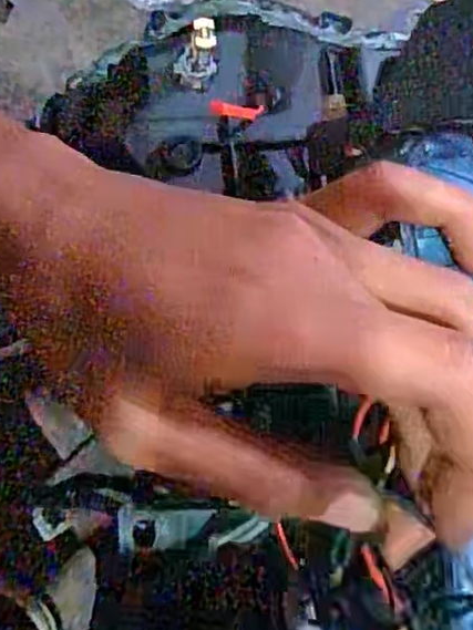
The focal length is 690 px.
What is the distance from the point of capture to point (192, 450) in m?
0.186

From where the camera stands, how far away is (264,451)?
0.617 ft

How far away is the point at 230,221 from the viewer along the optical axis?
184mm

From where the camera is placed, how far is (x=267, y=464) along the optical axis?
0.188 metres

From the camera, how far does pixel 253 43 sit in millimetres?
304

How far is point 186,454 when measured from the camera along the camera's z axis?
0.611 ft

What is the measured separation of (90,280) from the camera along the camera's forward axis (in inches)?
7.09
